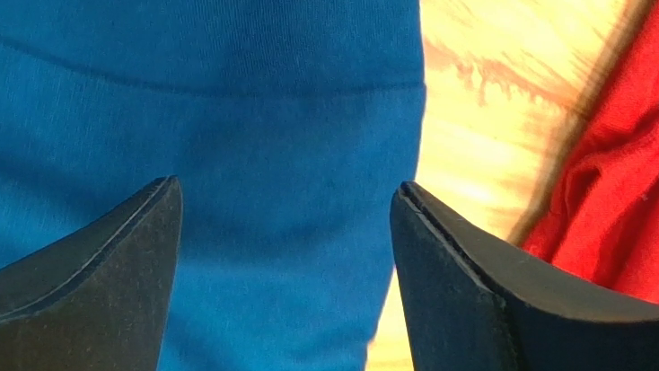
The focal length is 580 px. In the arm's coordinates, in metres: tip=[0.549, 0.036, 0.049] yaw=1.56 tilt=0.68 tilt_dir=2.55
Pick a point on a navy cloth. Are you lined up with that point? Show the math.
Navy cloth: pixel (67, 0)
Where the gripper would land if it went straight down: (250, 159)
Offset right in the image: about -0.045 m
Offset up in the image: about 0.050 m
Image right, in the arm's axes = (cos(yaw), sin(yaw)) = (cos(1.56), sin(1.56)) = (0.011, 1.000)
Image up, in the arm's axes = (-sin(yaw), cos(yaw)) = (-1.000, 0.011)
Move = offset right * image right + offset up * image up = -0.045 * (0.011, 1.000) + 0.050 * (-1.000, 0.011) = (-0.050, -0.044) m
New position = tip + move = (0.549, 0.036) + (-0.050, -0.044) = (0.499, -0.008) m
Distance to move = sqrt((-0.050)^2 + (-0.044)^2) = 0.067 m
Lined up (within 0.02 m)? 0.067 >= 0.02, so no
